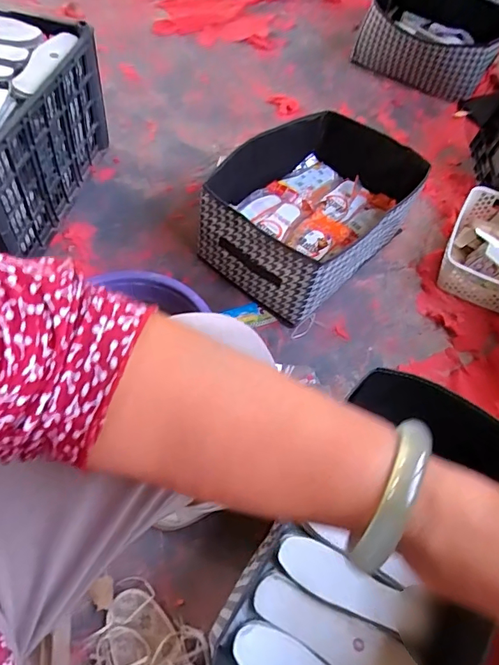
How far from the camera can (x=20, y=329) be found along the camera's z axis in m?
0.20

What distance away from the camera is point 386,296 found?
1.02m

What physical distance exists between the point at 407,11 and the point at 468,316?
48.76 inches

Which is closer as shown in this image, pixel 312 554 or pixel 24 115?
pixel 312 554

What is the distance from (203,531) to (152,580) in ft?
0.31

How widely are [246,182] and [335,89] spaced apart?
0.69 meters

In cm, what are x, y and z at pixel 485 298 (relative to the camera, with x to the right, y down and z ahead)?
(51.6, -7.3, 102.1)

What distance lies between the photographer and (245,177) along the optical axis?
3.201 ft

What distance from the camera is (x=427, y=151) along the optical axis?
1.34 meters

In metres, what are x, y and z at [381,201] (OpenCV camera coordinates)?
(0.319, -0.316, 1.128)

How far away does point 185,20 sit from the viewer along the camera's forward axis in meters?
1.56

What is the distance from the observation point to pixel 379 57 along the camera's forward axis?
1.51m

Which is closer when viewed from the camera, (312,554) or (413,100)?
(312,554)

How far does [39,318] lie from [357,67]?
1.67 metres

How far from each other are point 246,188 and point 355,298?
332 millimetres

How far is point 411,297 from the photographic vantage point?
1.03 metres

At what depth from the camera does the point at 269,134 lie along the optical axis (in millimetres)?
977

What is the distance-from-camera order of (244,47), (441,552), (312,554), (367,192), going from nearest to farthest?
1. (441,552)
2. (312,554)
3. (367,192)
4. (244,47)

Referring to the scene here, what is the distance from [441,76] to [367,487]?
1.58 metres

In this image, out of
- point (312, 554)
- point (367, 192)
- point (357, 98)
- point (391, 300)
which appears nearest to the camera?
point (312, 554)

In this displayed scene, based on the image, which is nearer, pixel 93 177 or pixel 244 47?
pixel 93 177

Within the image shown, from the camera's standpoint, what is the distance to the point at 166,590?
670 mm

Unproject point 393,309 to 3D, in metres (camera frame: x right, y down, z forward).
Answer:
(0.309, -0.049, 1.005)
